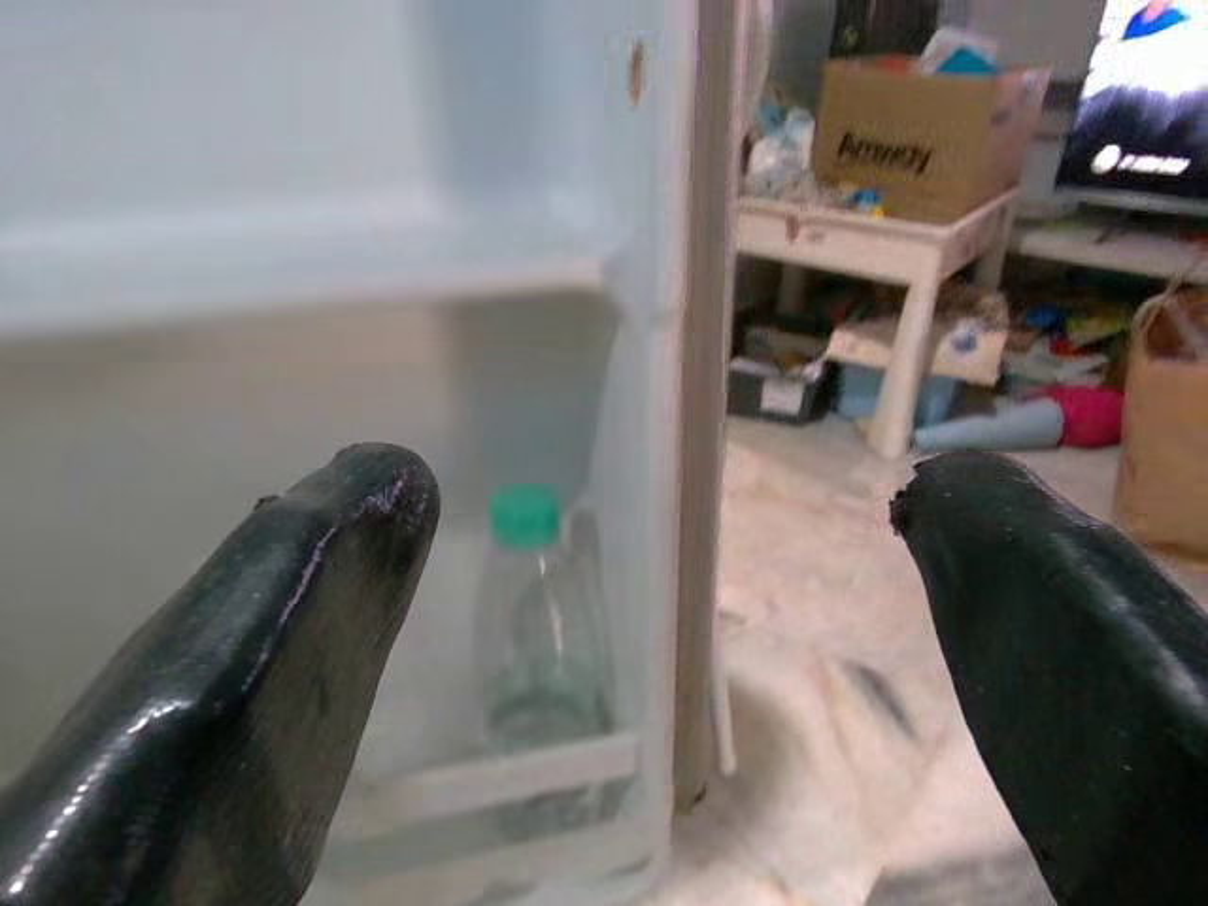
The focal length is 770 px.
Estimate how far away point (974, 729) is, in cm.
8.5
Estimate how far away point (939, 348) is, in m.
1.312
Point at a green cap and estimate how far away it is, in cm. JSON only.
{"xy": [525, 514], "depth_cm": 33.6}
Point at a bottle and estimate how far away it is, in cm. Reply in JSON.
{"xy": [542, 661], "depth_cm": 36.9}
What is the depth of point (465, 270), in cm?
24.4
